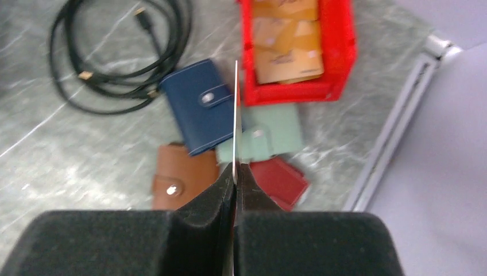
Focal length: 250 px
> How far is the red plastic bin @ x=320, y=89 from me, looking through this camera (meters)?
Around 0.30 meters
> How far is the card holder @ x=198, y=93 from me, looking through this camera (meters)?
Around 0.30 meters
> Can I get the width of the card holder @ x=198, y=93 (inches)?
Around 3 inches
